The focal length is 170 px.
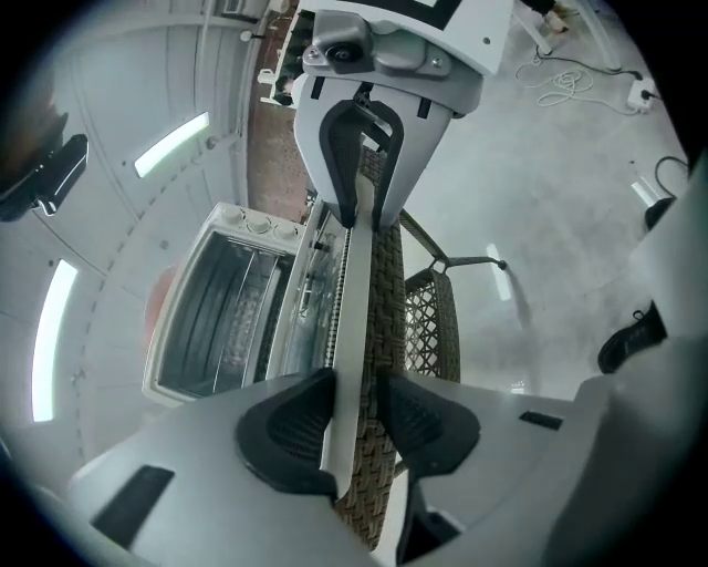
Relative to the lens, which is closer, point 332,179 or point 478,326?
point 332,179

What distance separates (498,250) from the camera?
1.862 ft

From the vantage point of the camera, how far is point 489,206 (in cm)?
62.7

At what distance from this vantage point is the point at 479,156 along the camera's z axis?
0.693m

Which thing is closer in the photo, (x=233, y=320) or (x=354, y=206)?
(x=354, y=206)

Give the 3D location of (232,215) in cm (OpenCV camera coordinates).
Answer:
(-26.4, -15.6, 30.3)

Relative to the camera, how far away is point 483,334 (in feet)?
1.849

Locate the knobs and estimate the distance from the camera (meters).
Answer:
[256, 225], 0.321 meters

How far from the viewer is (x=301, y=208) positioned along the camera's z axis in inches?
156.16

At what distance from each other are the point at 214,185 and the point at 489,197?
4323 millimetres

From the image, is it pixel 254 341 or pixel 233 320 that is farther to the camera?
pixel 233 320

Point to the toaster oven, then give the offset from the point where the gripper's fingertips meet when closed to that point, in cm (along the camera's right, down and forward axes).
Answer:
[220, 310], offset (-38.9, 1.5, 29.4)

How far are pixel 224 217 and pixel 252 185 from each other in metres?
4.402

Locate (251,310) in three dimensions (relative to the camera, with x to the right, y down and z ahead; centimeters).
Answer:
(-32.9, 7.7, 48.9)

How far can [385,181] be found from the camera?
0.355 ft

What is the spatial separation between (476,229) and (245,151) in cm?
420.3

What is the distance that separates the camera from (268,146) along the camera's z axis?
8.280 feet

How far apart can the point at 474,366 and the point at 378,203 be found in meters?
0.766

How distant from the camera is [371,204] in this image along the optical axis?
15.8cm
